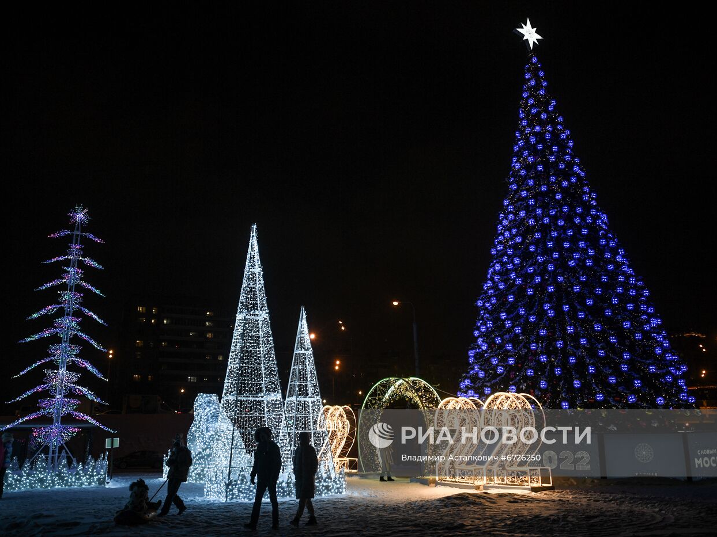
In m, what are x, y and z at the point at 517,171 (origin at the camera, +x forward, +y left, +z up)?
(23.37, -6.61, 4.02)

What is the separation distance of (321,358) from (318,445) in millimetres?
52728

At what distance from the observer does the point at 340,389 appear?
7100cm

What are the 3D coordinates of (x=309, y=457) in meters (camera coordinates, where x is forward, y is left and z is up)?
(9.52, 0.83, -3.21)

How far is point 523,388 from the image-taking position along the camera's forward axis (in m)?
21.6

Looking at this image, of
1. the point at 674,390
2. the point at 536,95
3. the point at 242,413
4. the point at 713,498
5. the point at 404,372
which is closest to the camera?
the point at 713,498

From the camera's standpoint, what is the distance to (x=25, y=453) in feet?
67.4

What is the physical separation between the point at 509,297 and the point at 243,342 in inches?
465

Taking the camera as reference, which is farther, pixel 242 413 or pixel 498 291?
pixel 498 291

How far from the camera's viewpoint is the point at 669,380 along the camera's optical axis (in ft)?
65.9

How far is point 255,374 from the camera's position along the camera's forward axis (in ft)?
48.6

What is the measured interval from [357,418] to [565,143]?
14471mm

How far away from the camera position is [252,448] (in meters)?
16.9

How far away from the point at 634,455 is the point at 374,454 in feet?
27.5

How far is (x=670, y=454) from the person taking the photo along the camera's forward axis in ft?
54.0

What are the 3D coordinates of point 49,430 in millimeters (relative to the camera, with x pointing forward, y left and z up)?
(16849, 9265, -4872)

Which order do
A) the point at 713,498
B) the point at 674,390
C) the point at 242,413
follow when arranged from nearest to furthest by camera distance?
1. the point at 713,498
2. the point at 242,413
3. the point at 674,390

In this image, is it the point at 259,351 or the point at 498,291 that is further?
the point at 498,291

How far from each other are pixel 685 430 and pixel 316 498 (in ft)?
46.6

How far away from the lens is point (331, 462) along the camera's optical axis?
1406 centimetres

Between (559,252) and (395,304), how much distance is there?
689 cm

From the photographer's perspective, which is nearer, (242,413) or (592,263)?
(242,413)

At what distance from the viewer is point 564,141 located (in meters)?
23.0
